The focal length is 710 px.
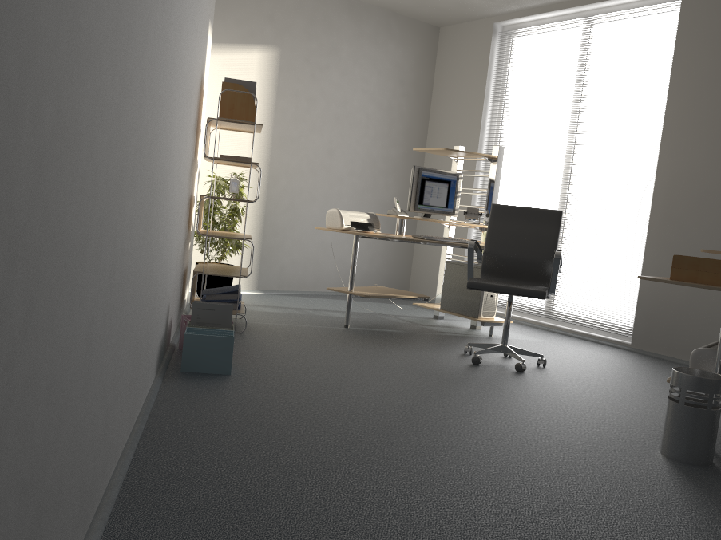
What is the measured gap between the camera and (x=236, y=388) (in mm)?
3308

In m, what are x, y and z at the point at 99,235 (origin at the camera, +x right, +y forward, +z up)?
(-0.57, 1.53, 0.07)

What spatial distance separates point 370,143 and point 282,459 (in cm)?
537

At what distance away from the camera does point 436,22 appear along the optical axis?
762 cm

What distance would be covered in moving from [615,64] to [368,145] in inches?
98.8

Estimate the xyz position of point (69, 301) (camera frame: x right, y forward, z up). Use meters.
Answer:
(-0.53, 1.30, -0.06)

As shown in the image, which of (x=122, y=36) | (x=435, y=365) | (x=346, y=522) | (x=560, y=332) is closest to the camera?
(x=122, y=36)

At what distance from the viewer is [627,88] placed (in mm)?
6135

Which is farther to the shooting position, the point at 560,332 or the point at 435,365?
the point at 560,332

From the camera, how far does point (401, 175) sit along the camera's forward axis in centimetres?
773

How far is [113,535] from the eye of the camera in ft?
5.88

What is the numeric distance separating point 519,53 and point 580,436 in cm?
484

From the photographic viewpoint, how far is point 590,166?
6407 mm

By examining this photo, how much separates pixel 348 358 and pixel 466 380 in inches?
28.5

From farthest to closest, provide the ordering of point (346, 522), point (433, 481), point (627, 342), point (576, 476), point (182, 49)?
point (627, 342) → point (182, 49) → point (576, 476) → point (433, 481) → point (346, 522)

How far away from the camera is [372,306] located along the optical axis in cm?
678

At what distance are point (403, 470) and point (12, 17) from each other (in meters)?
2.00

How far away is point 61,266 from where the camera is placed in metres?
1.21

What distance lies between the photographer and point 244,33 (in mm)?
6425

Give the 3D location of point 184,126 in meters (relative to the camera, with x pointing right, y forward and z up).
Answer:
(-0.88, 3.55, 0.72)

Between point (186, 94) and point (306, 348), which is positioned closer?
point (186, 94)

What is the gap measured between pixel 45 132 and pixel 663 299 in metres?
5.41

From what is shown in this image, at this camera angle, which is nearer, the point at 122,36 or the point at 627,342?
the point at 122,36
